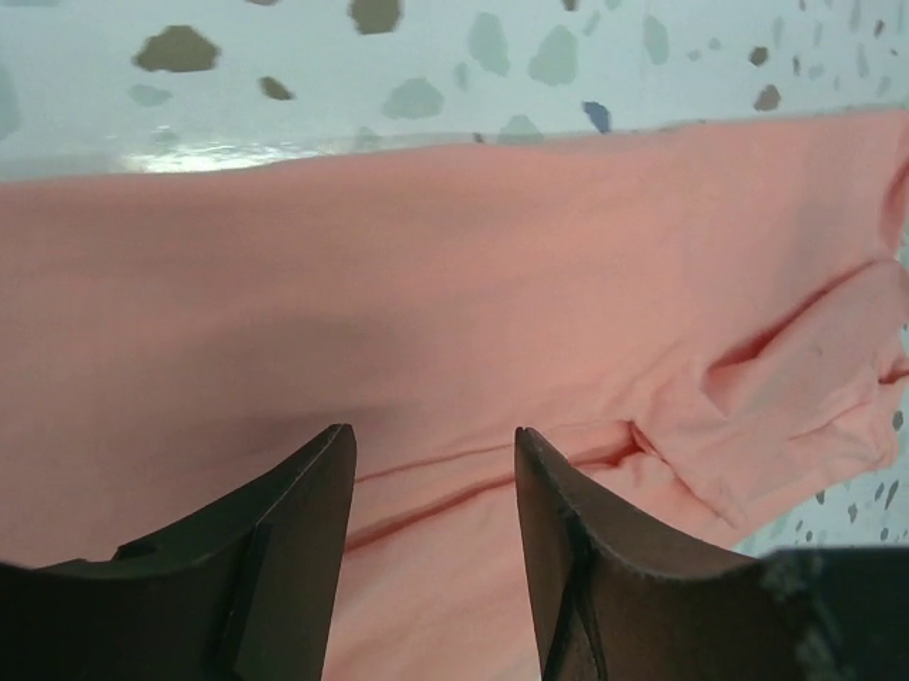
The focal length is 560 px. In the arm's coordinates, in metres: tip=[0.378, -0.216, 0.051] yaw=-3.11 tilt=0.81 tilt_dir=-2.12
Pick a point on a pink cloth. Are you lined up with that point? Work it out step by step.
Pink cloth: pixel (679, 301)
Where the gripper would land, going straight down: (377, 400)
Gap right in the image ≈ 0.134 m
Gap up in the image ≈ 0.026 m
Image right, in the arm's axes = (cos(yaw), sin(yaw)) = (cos(-3.11), sin(-3.11)) = (-1.000, -0.032)
Image up, in the arm's axes = (-sin(yaw), cos(yaw)) = (0.032, -1.000)
Move = gap right × image right + gap up × image up = 0.134 × (-1.000, -0.032) + 0.026 × (0.032, -1.000) = (-0.133, -0.030) m
New position = tip + move = (0.378, -0.216) + (-0.133, -0.030) = (0.245, -0.246) m
Length of the move = √((-0.133)² + (-0.030)²) = 0.136 m
Lined up (within 0.02 m)? 0.136 ≥ 0.02, so no
